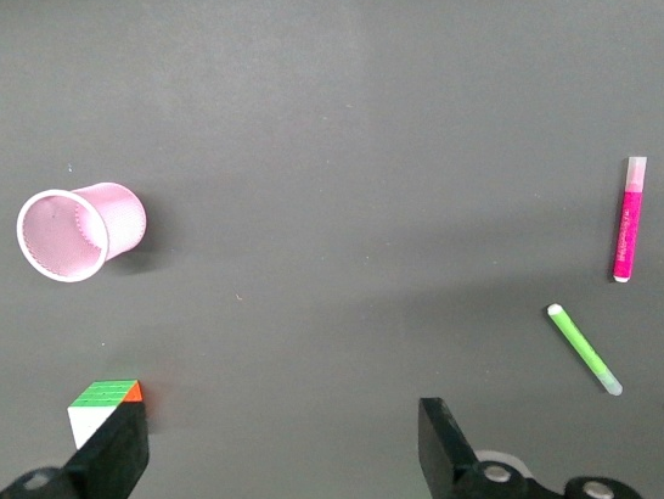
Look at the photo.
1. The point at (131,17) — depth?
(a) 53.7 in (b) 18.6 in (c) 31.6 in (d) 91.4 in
b
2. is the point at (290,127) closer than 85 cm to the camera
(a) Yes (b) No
a
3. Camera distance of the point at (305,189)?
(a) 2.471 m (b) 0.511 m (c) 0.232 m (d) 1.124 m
b
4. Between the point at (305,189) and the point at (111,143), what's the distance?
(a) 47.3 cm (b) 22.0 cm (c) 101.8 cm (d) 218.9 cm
b
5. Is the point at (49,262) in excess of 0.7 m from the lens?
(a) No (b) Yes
a
